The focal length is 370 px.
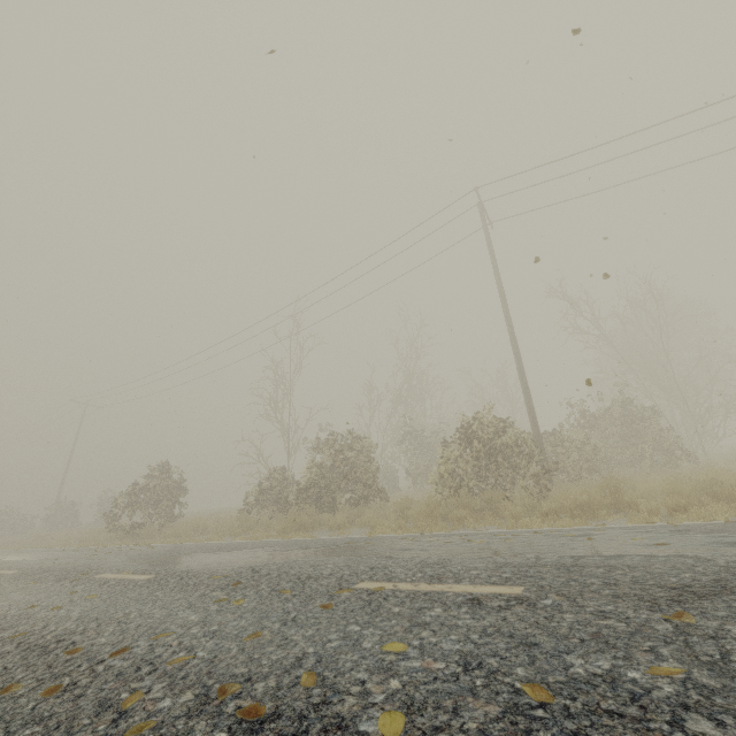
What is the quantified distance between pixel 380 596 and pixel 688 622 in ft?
6.62

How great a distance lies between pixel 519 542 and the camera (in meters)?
4.71

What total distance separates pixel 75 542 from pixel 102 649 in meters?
22.2

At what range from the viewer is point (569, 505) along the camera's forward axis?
7586 millimetres

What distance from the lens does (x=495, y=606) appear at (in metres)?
2.53

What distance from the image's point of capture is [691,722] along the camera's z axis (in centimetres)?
128

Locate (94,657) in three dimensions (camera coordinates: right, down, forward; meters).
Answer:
(-1.92, 2.03, 2.58)

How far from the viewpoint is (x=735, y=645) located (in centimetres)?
171

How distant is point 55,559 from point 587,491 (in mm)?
12511

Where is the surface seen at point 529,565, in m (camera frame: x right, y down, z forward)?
(1.52, 1.85, 3.46)

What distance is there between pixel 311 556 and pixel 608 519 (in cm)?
543

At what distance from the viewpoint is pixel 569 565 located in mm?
3297

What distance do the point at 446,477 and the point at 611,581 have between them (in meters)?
7.71

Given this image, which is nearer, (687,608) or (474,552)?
(687,608)

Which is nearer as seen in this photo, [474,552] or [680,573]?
[680,573]

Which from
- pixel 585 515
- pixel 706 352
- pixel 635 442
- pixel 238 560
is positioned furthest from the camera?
pixel 706 352

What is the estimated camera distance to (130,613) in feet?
11.5

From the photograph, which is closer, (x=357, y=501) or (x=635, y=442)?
(x=357, y=501)

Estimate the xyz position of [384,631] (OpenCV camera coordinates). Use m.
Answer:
(0.11, 1.69, 2.35)

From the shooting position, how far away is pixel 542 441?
42.4 feet

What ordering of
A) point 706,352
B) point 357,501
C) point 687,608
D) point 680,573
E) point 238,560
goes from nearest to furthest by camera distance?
point 687,608
point 680,573
point 238,560
point 357,501
point 706,352

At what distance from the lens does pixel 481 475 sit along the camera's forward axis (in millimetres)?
11008
